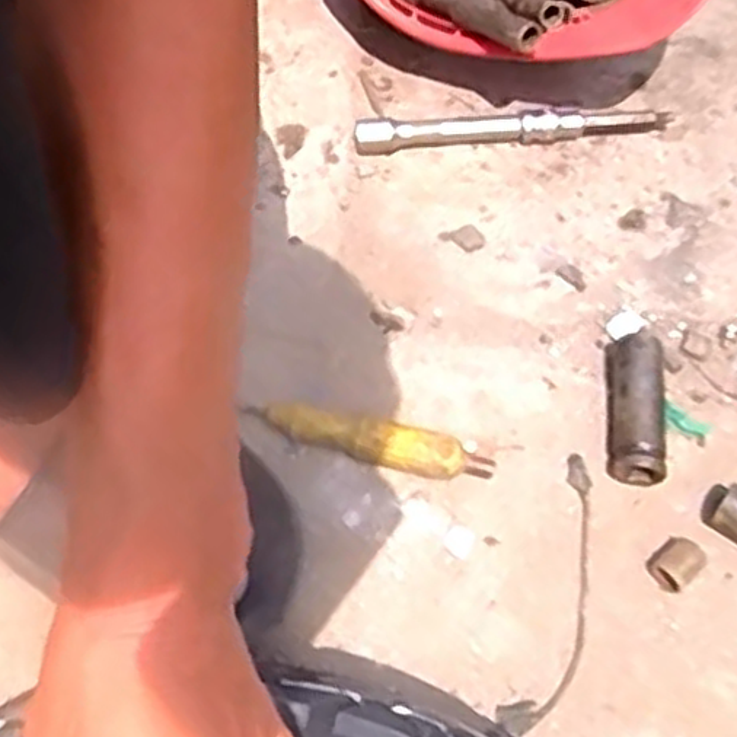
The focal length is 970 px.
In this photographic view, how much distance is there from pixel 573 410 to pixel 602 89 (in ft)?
0.85

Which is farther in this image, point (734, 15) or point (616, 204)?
point (734, 15)

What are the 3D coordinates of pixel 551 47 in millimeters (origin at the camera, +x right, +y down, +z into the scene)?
(113, -199, 586)

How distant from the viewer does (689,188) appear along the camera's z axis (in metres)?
0.61

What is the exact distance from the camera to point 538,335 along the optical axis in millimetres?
559

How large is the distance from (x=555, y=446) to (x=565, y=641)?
0.329ft

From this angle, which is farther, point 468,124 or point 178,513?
point 468,124

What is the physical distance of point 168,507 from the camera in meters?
0.29

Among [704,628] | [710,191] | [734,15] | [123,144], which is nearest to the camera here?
[123,144]

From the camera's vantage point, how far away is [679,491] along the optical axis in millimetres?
510

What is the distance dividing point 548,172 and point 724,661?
30.9 centimetres

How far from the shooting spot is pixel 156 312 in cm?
29.5

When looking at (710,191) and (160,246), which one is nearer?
(160,246)

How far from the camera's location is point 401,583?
0.48 m

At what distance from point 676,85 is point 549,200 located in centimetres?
15.1

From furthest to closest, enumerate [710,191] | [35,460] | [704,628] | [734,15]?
[734,15] > [710,191] > [704,628] > [35,460]

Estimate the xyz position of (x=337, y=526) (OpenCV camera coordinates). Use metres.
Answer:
(-0.016, 0.077, 0.494)

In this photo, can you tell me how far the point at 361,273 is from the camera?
57.5 cm

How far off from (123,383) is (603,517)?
0.965ft

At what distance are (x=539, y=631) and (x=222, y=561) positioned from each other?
8.41 inches

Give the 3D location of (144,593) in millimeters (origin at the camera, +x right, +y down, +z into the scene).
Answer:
(-65, 64, 287)

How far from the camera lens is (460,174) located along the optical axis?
2.047 feet

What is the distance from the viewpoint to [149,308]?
29.3 centimetres
